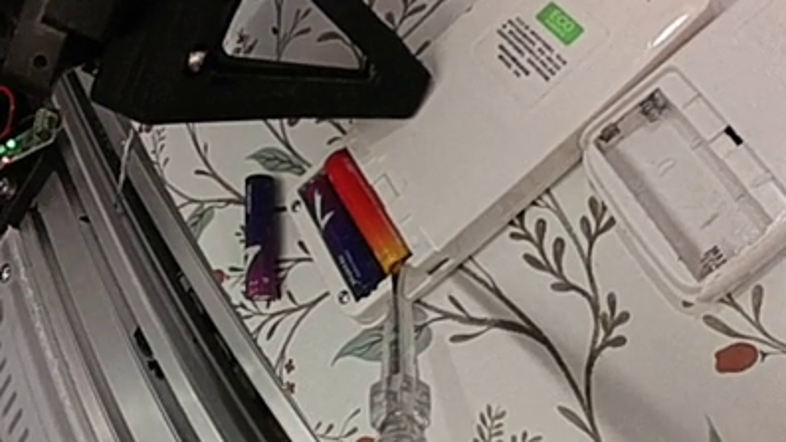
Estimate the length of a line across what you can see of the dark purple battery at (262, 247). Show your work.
Actual size ≈ 4.3 cm
Opposite edges: (260, 175), (264, 300)
Size in pixels = √((264 − 260)² + (300 − 175)²) = 125 px
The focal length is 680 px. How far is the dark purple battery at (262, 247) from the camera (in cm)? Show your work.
Distance = focal length × actual size ÷ size in pixels = 680 × 4.3 ÷ 125 = 23.4 cm
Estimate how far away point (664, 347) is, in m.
0.151
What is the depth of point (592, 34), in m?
0.171
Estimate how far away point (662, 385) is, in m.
0.148
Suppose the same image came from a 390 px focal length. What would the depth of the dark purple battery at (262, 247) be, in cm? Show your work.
Distance = focal length × actual size ÷ size in pixels = 390 × 4.3 ÷ 125 = 13.4 cm
